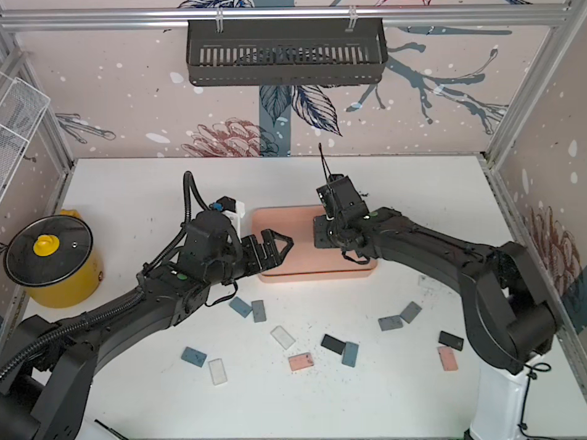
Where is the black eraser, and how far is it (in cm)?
(329, 342), 90.1 cm
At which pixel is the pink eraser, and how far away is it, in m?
(303, 360), 0.870 m
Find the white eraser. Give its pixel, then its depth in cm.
(286, 340), 90.1 cm
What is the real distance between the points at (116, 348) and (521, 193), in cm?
106.9
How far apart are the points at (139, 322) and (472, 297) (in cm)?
39.8
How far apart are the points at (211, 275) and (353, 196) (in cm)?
27.8
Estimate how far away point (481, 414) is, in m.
0.63
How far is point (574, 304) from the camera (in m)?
0.96
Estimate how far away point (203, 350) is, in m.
0.89
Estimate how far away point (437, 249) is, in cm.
60.4
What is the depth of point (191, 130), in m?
1.22
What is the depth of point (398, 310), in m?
0.94
